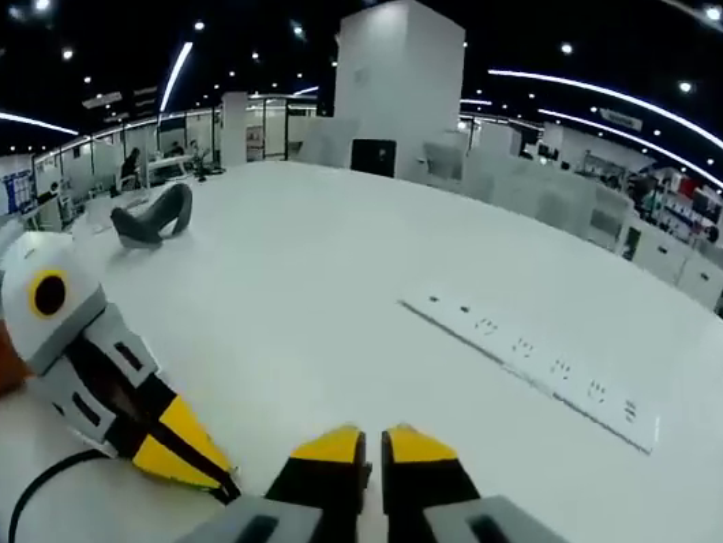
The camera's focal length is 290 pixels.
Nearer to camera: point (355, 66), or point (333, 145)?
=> point (333, 145)
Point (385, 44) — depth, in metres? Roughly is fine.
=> 2.2
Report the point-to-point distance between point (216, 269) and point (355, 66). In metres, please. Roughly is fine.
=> 3.1
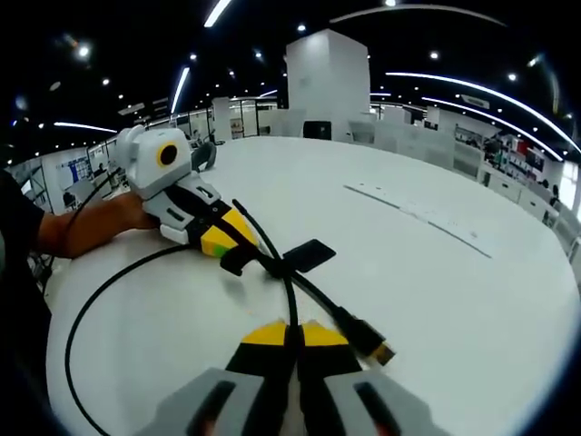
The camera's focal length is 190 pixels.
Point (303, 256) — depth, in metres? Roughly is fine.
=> 0.2
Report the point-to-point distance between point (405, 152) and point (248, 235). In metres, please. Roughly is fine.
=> 1.0
